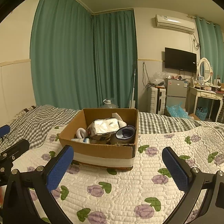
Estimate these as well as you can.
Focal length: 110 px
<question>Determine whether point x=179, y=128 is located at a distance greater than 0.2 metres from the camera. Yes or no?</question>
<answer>Yes.</answer>
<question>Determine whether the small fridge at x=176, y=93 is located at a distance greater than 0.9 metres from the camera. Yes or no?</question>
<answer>Yes.</answer>
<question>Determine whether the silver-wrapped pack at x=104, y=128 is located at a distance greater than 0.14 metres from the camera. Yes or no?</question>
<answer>Yes.</answer>
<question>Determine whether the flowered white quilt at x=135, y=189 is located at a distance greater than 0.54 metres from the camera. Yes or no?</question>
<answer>No.</answer>
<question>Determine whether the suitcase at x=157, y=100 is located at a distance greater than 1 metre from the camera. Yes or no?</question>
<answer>Yes.</answer>
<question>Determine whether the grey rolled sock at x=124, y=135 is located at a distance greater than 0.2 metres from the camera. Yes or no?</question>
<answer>Yes.</answer>
